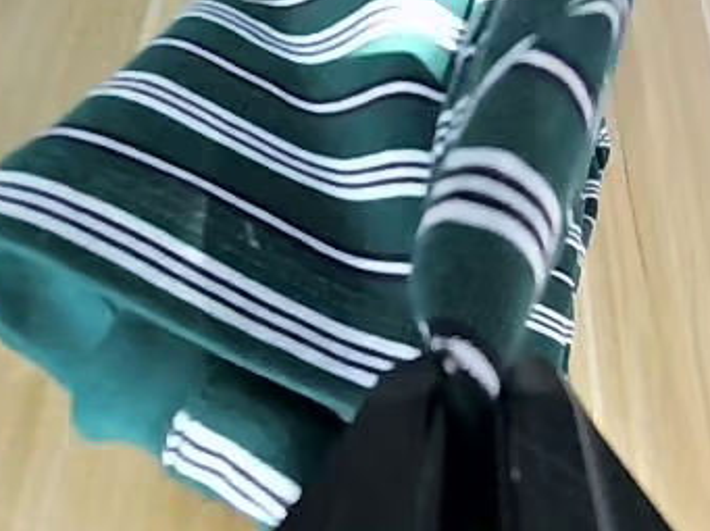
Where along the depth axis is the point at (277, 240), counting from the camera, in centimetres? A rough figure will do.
14cm
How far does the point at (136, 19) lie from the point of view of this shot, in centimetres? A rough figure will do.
20cm
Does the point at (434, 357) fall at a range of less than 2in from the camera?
no
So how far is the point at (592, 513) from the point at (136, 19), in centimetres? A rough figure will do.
19cm
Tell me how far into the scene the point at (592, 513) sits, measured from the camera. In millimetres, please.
59mm
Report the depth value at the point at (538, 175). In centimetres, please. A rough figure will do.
10cm
